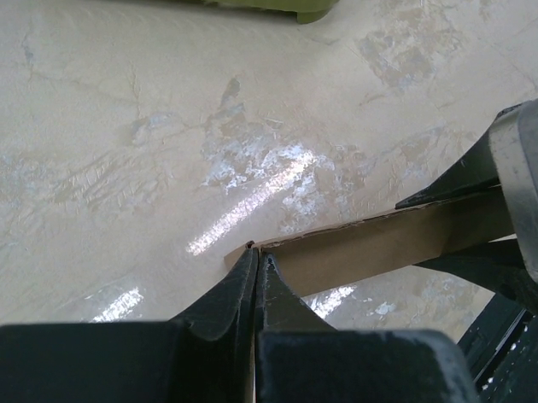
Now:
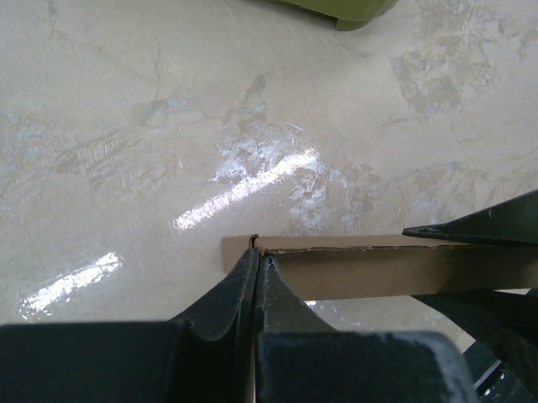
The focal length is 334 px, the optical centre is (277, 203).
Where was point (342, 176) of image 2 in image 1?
[328, 160]
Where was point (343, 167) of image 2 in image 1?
[328, 151]
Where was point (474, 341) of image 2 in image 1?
[492, 295]
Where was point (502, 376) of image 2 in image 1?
[526, 329]
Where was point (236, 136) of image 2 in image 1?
[219, 139]
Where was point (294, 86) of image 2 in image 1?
[267, 83]
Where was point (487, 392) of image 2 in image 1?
[513, 347]
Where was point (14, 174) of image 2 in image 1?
[15, 211]
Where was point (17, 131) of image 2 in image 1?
[13, 170]
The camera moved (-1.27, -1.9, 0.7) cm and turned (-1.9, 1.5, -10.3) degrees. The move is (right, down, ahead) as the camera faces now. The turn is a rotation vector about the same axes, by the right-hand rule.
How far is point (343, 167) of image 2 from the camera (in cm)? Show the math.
In image 1: (328, 151)
Lens distortion: small
Corrected for the turn = (328, 151) rotated by (1.9, -1.5, 10.3) degrees = (329, 149)
Parallax in y = 149 - 167 = -18 px
Pixels from centre = 149 - 203 = -54 px
Depth = (focal length * move down - pixels from centre * move ahead) / parallax = (334 * (-1.9) - (-54) * 0.7) / (-18) = (-634.6 - (-37.8)) / (-18) = -596.8 / (-18) = 33.2 cm
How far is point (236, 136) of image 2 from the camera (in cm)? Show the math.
In image 1: (219, 139)
Lens distortion: small
Corrected for the turn = (219, 139) rotated by (1.9, -1.5, 10.3) degrees = (223, 117)
Parallax in y = 117 - 136 = -19 px
Pixels from centre = 117 - 203 = -86 px
Depth = (focal length * move down - pixels from centre * move ahead) / parallax = (334 * (-1.9) - (-86) * 0.7) / (-19) = (-634.6 - (-60.2)) / (-19) = -574.4 / (-19) = 30.2 cm
